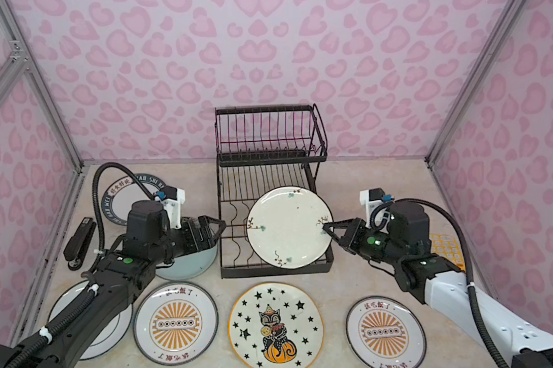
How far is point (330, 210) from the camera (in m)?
0.852
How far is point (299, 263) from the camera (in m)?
0.818
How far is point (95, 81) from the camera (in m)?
1.040
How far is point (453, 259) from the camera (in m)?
0.977
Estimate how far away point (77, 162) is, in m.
1.243
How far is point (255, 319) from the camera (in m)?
0.888
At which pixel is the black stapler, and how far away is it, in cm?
(75, 251), 96.9 cm
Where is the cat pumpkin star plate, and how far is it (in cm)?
(276, 329), 87.3 cm
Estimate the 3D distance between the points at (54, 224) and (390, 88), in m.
1.075
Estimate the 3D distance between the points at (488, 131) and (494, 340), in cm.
72.1
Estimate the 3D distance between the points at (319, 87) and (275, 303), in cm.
61.1
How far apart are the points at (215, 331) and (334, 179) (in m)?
0.618
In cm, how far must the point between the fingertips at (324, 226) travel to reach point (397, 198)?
16.5
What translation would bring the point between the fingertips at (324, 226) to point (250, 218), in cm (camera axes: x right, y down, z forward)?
-16.7, -1.6, 3.2
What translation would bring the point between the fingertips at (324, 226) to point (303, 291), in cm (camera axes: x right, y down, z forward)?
-3.4, 16.7, 7.6
